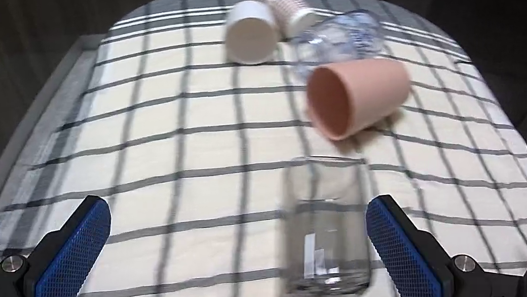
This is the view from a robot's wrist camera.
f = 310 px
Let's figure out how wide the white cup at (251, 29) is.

6.5 centimetres.

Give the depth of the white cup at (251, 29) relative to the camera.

36.4 centimetres.

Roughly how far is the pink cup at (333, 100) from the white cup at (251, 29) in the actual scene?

13.1 centimetres.

